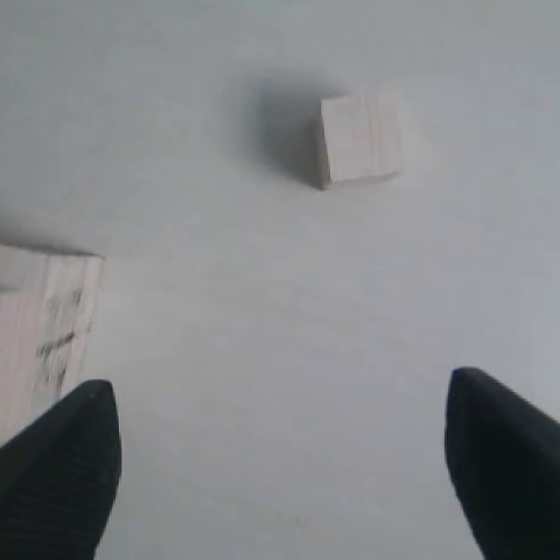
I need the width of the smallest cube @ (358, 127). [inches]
1.6 in
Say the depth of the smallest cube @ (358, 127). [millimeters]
286 mm
